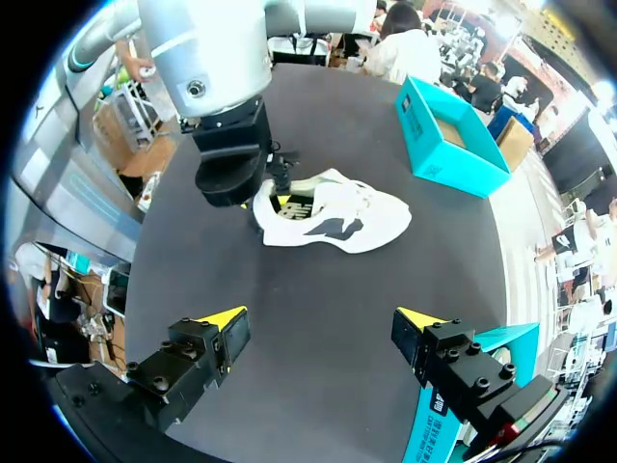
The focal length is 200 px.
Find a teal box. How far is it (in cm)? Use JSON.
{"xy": [474, 169], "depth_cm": 39.5}
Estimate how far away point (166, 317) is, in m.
0.284
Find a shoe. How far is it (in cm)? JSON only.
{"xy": [335, 209], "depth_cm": 28.9}
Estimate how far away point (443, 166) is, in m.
0.415
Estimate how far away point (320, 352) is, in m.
0.309
